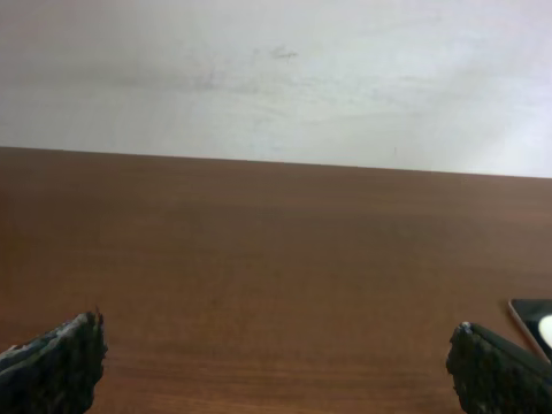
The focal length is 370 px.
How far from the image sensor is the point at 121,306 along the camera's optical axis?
337mm

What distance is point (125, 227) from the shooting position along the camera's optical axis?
45.0 centimetres

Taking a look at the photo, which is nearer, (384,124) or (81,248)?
(81,248)

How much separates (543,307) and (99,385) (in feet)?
1.255

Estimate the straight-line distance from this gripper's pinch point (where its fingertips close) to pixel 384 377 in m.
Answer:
0.222

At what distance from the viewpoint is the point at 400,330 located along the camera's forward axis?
318 mm

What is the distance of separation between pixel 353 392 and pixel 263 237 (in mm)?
210

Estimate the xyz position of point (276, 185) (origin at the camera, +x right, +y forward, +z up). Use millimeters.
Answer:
(1, 554, 31)

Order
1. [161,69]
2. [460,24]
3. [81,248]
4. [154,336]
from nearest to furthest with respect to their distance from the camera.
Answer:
[154,336], [81,248], [460,24], [161,69]

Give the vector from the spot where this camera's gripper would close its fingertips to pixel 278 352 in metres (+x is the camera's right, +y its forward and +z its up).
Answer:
(0.001, 0.202, -0.082)

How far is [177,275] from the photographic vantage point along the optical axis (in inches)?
14.81

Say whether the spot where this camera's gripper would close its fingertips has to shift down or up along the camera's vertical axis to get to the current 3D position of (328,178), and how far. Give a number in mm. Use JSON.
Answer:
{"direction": "up", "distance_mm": 78}

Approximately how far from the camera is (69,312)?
33.0 cm

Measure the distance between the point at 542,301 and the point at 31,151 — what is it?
2.517ft

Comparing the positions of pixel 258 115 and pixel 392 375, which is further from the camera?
pixel 258 115

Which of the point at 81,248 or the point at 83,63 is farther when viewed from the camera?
the point at 83,63

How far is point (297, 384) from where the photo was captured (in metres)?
0.272

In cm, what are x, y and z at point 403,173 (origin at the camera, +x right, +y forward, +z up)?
(20.8, 60.6, 5.6)

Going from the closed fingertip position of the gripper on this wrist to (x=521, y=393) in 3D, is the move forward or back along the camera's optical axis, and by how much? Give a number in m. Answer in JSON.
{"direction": "back", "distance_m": 0.024}

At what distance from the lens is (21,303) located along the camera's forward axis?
33.8cm

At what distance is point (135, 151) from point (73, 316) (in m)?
0.379

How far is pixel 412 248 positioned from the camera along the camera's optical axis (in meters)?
0.423

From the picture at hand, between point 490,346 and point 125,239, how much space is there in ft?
1.346

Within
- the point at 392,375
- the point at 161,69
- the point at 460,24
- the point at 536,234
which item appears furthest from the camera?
the point at 161,69

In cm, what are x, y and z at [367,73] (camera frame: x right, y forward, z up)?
(13.5, 54.6, 19.7)

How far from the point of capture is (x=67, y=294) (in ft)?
1.145

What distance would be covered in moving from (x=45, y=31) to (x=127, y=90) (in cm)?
13.7
